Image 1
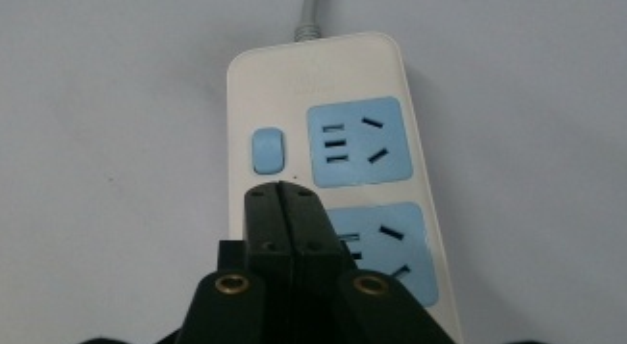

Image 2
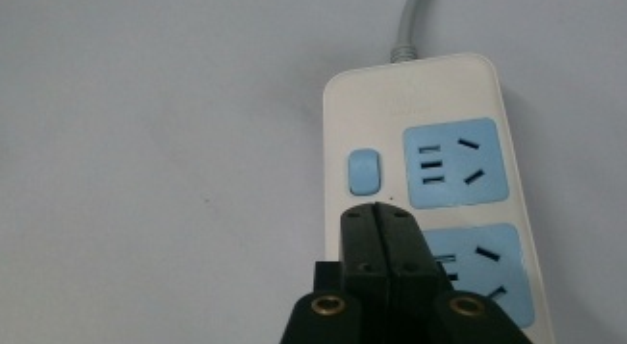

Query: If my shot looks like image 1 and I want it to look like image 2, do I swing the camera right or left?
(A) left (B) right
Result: A
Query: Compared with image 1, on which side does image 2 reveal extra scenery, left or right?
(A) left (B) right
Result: A
